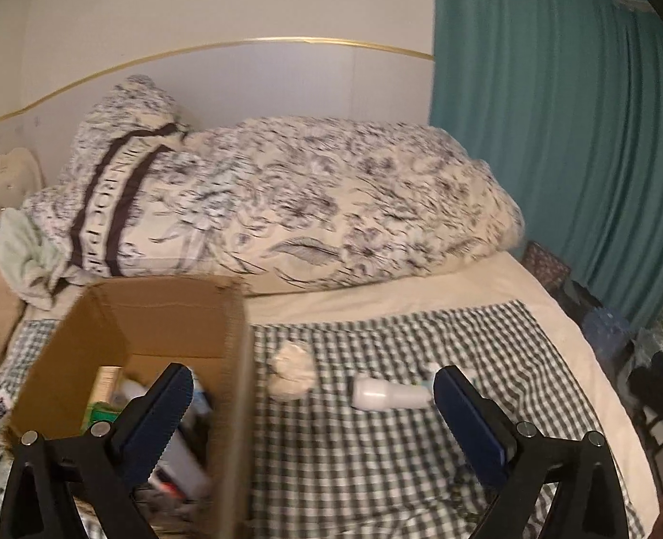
point <322, 357> camera distance (millimeters):
423
point <433, 279> depth (from camera) (millimeters):
602
viewer distance to the checked cloth at pixel <371, 457> (millimeters):
293
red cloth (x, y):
can't see any red cloth
the crumpled white wad camera range (millimeters):
347
rolled floral duvet visible:
yes
